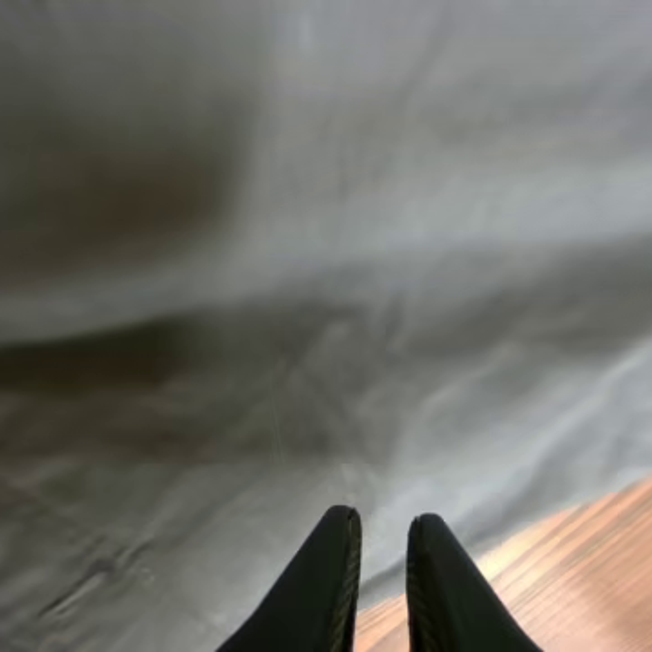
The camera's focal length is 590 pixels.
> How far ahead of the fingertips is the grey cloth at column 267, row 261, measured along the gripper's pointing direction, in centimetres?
8.2 centimeters.
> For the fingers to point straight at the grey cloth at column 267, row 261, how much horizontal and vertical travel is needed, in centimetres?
Left 3.3 centimeters and up 1.7 centimeters.
